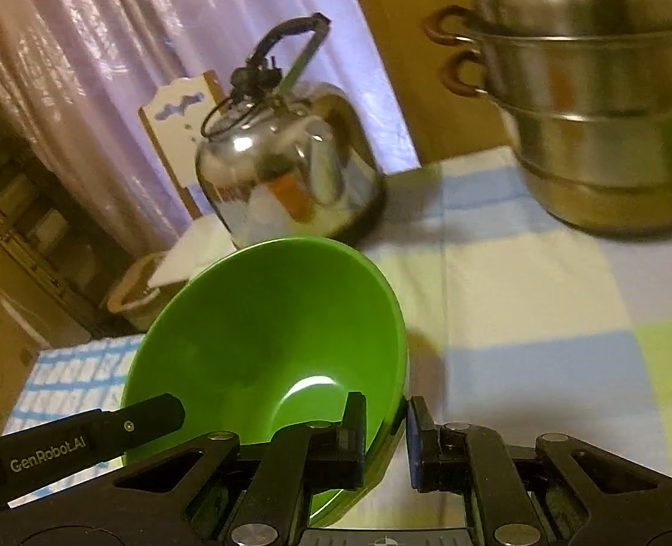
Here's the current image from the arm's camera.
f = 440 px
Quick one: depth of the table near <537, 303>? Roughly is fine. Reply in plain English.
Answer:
It's 38 centimeters away.
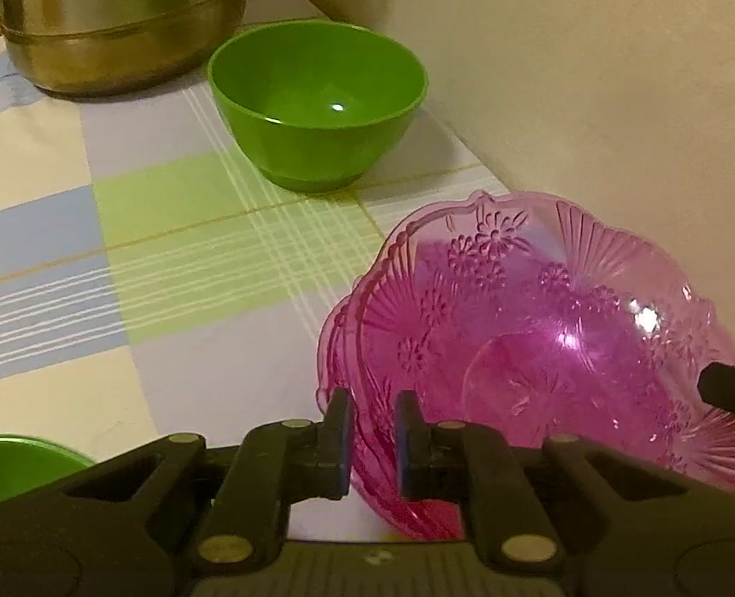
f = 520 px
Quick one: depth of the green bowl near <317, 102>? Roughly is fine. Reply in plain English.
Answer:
It's 39 centimeters away.
